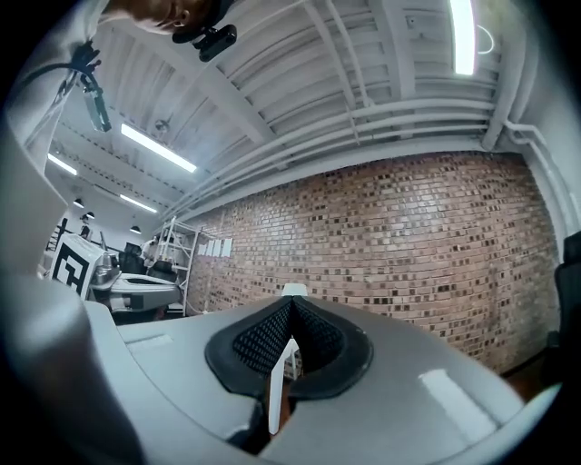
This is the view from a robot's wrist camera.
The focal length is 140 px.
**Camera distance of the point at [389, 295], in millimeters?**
884 millimeters.

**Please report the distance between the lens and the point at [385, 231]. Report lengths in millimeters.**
Looks like 1062 millimeters.

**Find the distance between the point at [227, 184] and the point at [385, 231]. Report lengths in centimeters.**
That's roughly 239.5 centimeters.

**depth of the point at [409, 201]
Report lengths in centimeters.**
Maybe 101.6 centimeters.

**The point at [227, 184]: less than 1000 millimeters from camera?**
No.

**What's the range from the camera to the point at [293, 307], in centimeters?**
Close to 10.0 centimeters.

